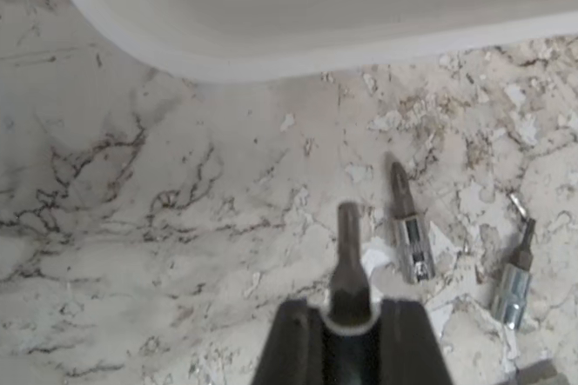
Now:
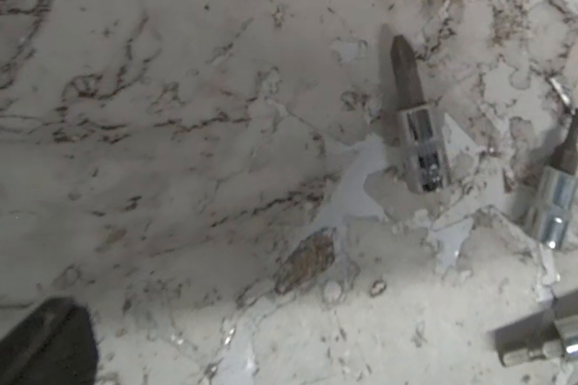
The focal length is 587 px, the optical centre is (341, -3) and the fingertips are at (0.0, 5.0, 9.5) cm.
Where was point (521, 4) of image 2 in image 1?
[487, 137]
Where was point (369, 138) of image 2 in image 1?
[373, 240]
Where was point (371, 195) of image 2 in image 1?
[375, 284]
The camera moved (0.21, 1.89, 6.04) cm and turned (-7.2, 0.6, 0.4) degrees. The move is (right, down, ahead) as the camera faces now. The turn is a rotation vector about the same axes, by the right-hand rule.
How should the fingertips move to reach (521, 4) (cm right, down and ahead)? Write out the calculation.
Same point in image 1: (487, 137)
Lens distortion: small, but non-square pixels can throw off triangulation
Depth by eye ~ 16.2 cm
Right of the camera = (x - centre x) * depth / focal length = (521 - 341) * 16.2 / 587 = 5.0 cm
Down from the camera = (y - centre y) * depth / focal length = (4 - (-3)) * 16.2 / 587 = 0.2 cm
Offset = (right, down, depth) - fingertips = (5.0, 0.2, 16.2) - (0.0, 5.0, 9.5) = (5.0, -4.8, 6.7) cm
Between the fingers? no
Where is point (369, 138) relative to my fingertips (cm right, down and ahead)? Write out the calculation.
Same point in image 1: (373, 240)
Lens distortion: small, but non-square pixels can throw off triangulation
Depth by eye ~ 15.4 cm
Right of the camera ~ 0.7 cm
Down from the camera ~ 3.5 cm
Offset = (right, down, depth) - fingertips = (0.7, 3.5, 15.4) - (0.0, 5.0, 9.5) = (0.7, -1.5, 5.9) cm
Between the fingers? no
